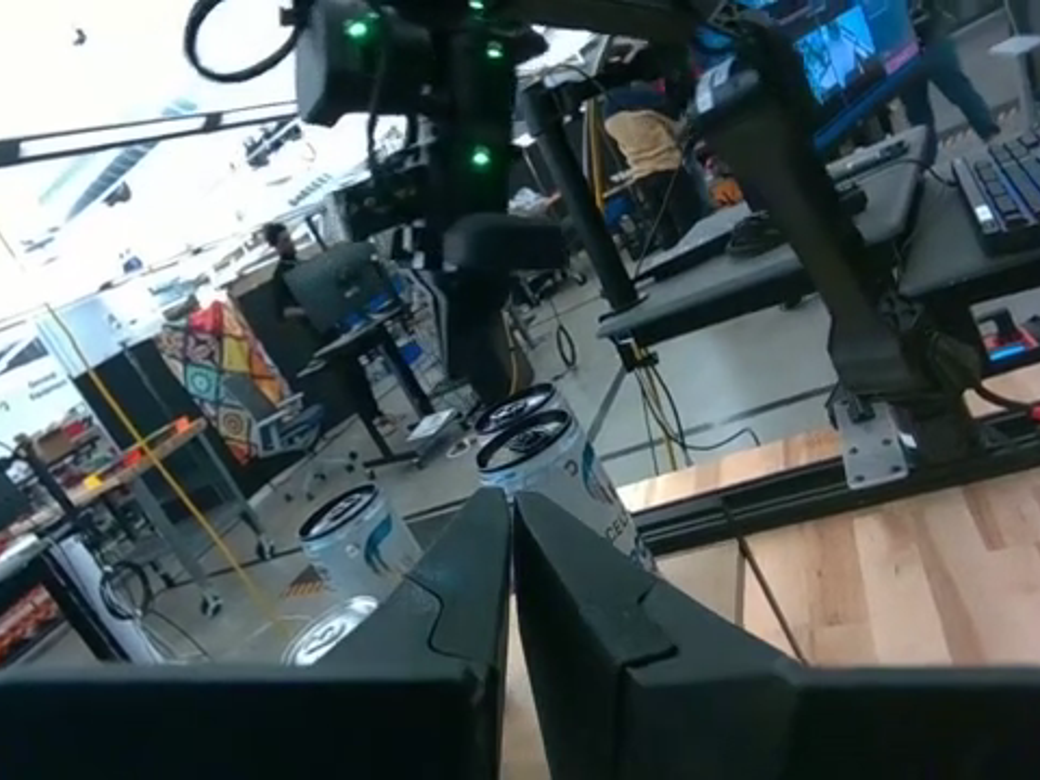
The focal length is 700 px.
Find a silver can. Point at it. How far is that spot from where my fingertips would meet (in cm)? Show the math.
Where the fingertips would meet: pixel (511, 519), depth: about 11.0 cm
Silver can: pixel (360, 544), depth: about 38.3 cm
Ahead = object depth - fingertip depth = 38.3 - 11.0 = 27.3 cm
Right of the fingertips: about -5.7 cm
Down from the fingertips: about 6.2 cm
Distance = sqrt(ahead^2 + right^2 + down^2) = sqrt(27.3^2 + (-5.7)^2 + 6.2^2) = 28.6 cm
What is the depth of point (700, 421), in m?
3.082
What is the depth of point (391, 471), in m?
4.571
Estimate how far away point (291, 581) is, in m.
3.726
